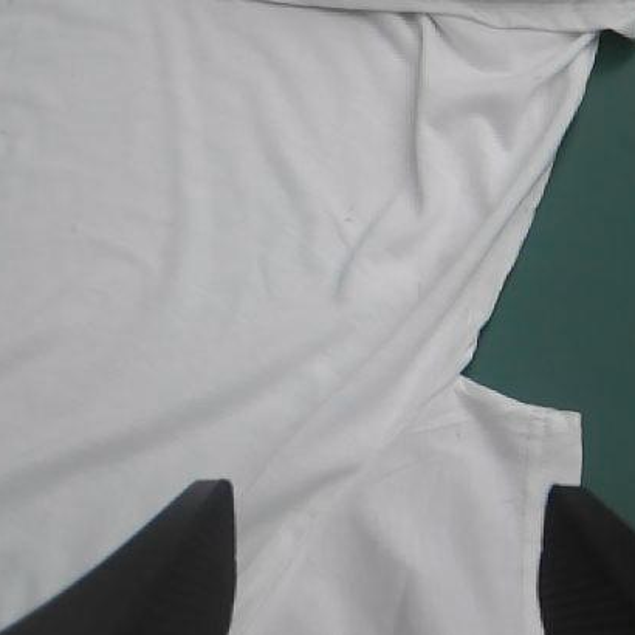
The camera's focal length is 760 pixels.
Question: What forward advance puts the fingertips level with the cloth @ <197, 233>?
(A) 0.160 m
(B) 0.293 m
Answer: B

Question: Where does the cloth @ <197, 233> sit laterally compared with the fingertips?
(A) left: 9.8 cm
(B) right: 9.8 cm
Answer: A

